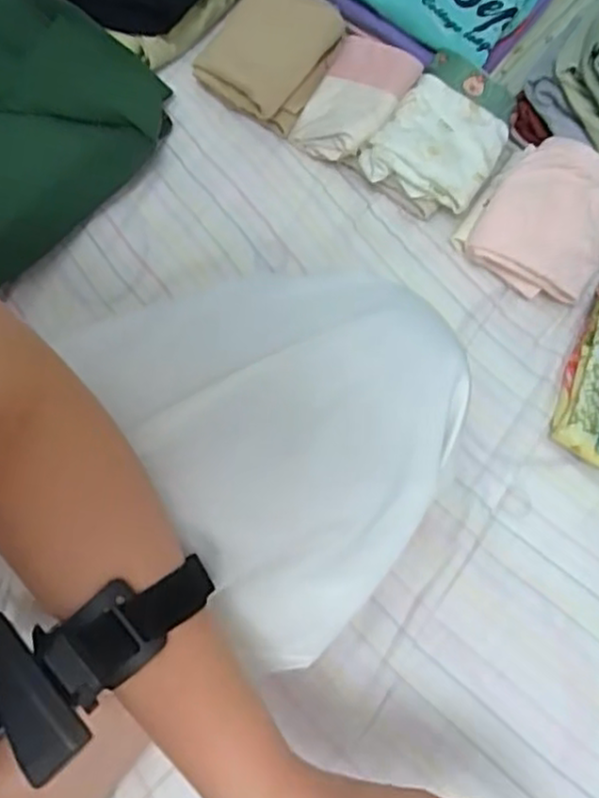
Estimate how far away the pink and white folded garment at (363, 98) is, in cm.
54.6
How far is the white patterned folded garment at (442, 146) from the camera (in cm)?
54.0
